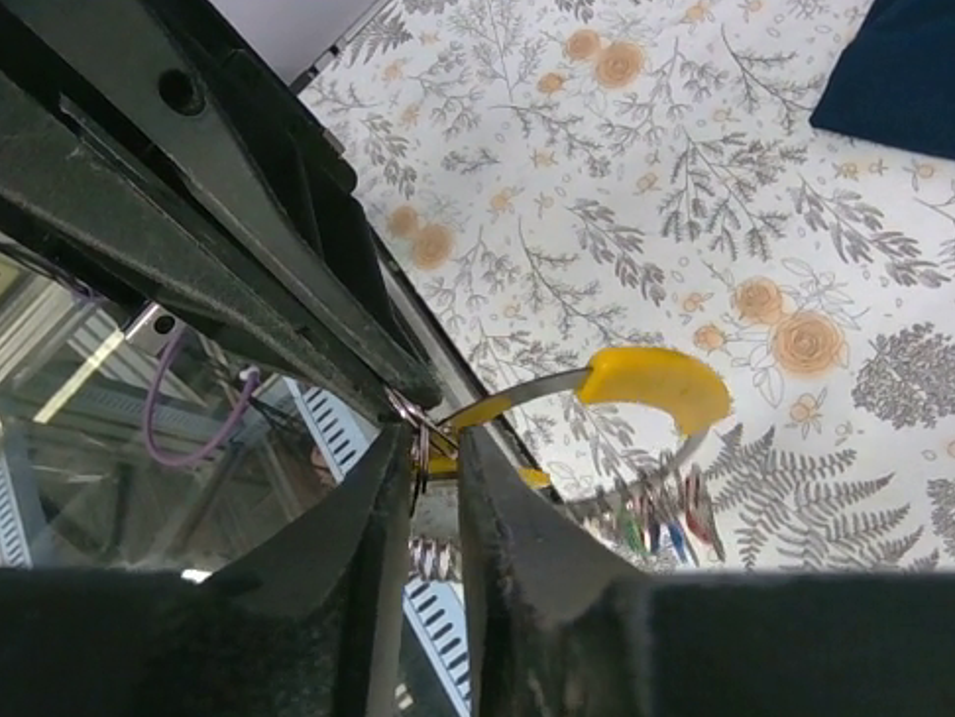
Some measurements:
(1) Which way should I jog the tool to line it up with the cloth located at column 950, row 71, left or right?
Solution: right
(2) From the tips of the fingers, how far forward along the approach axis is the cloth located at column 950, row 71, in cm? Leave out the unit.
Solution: 32
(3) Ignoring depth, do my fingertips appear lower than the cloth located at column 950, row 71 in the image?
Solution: yes
